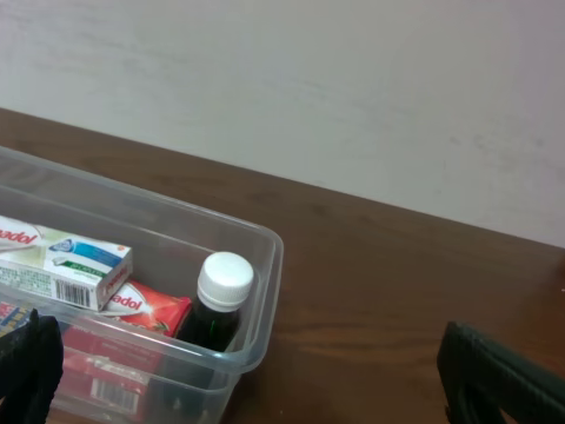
does pixel (75, 256) sit further than 17 inches away from the lens
Yes or no? Answer: No.
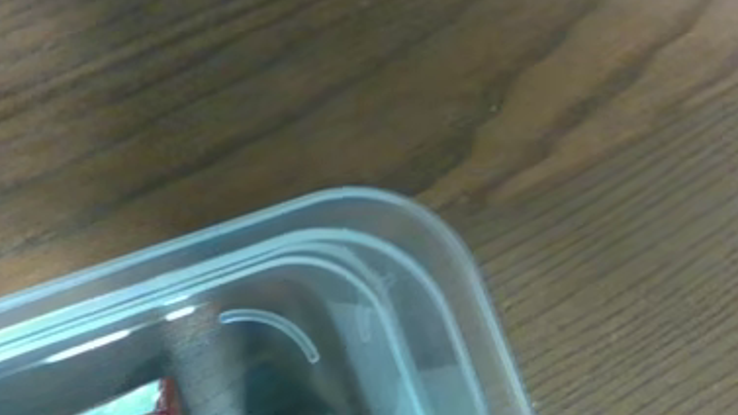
does pixel (425, 159) sit further than 20 inches away from the lens
Yes or no? Answer: No.
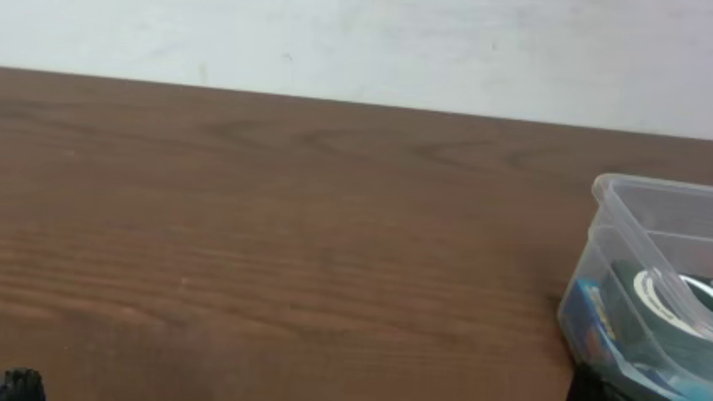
does pixel (439, 358) sit further than 5 inches away from the lens
Yes or no? Answer: Yes.
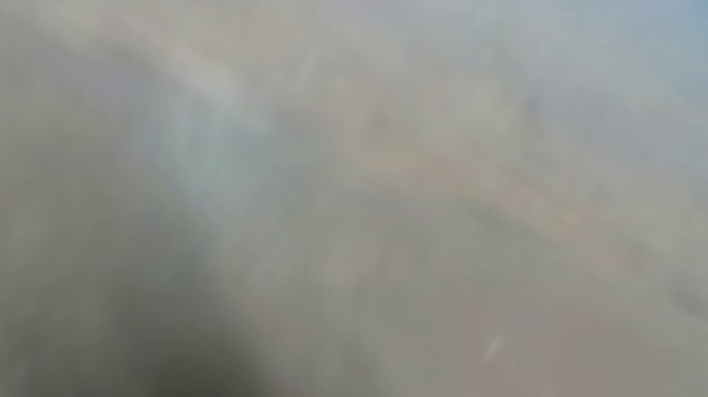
does pixel (539, 113) sit further than 20 inches away from the lens
Yes or no? Answer: No.
